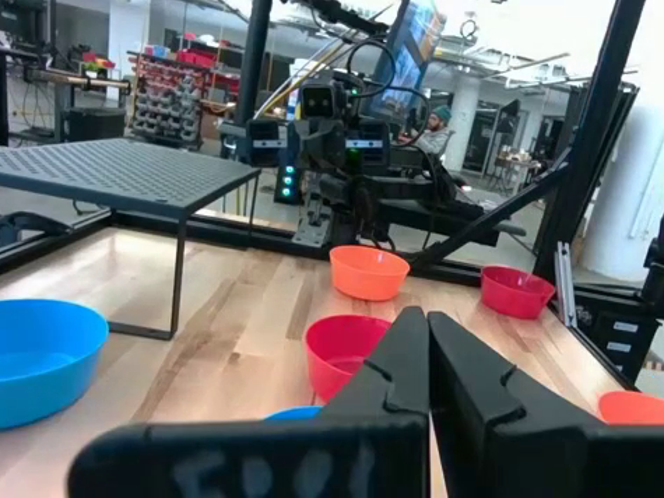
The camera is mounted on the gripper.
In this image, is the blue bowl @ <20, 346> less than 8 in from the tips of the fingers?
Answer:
no
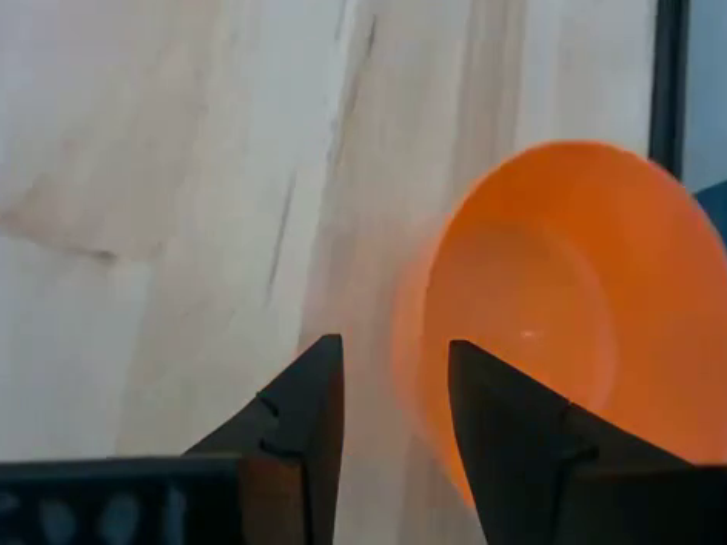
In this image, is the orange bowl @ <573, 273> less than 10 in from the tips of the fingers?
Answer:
yes
